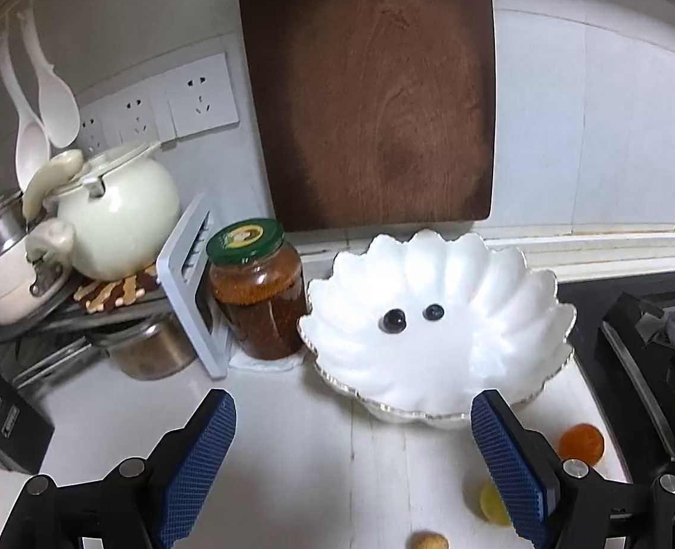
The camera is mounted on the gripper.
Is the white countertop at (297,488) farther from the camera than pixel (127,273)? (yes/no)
No.

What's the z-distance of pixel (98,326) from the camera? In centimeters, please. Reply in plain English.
The distance between the lens and pixel (98,326) is 34.8 centimeters.

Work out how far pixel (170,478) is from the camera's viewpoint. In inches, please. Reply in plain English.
In camera coordinates, pixel (170,478) has a depth of 2.7 inches.

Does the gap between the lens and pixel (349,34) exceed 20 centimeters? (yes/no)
Yes.

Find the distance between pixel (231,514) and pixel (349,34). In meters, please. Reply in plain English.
The actual distance between pixel (231,514) and pixel (349,34) is close to 0.475 meters.

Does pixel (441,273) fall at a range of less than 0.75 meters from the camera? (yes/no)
Yes.

